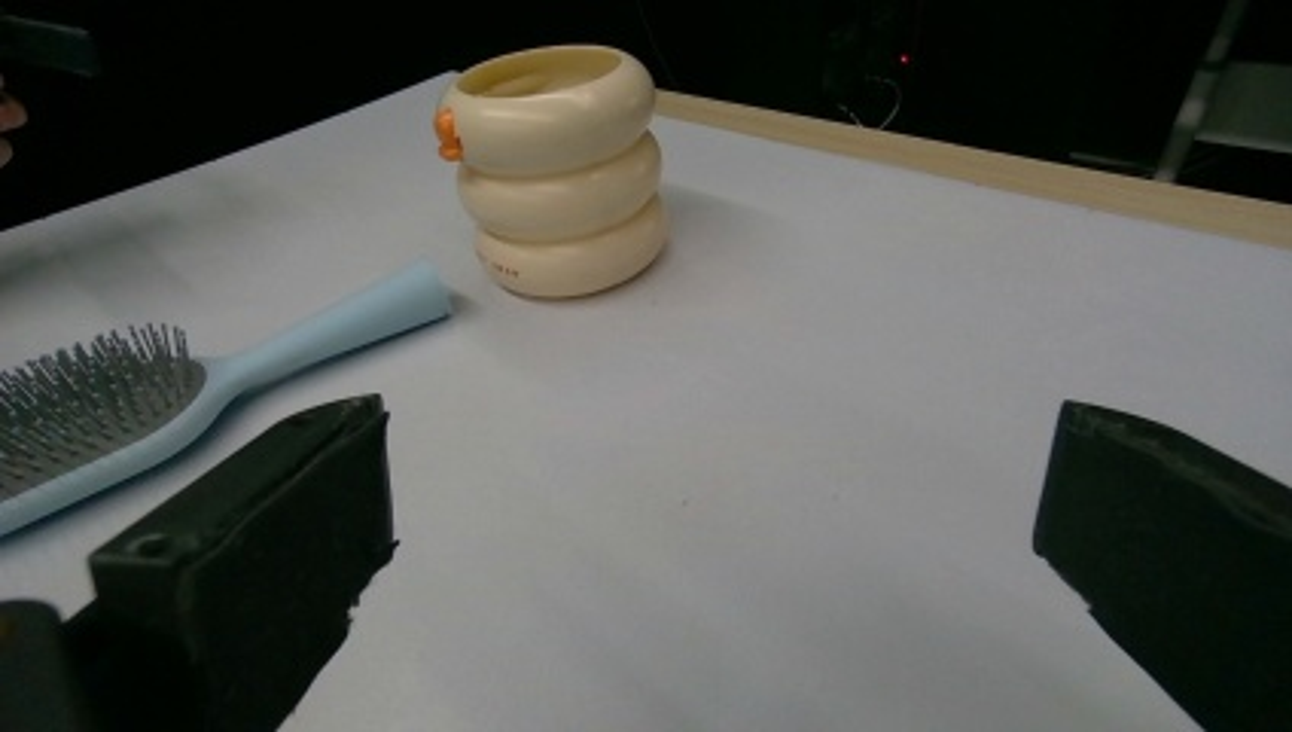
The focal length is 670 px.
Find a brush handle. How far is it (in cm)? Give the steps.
Position in the image: (400, 303)
Endpoints: (236, 387), (440, 285)
Apparent span = √((440 − 236)² + (387 − 285)²) = 228 px
True span ≈ 10.0 cm
Distance from the camera = focal length × true span / apparent span = 670 × 10.0 / 228 = 29.4 cm
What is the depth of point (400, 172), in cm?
49.3
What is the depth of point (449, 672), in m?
0.193
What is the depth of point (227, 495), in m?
0.065
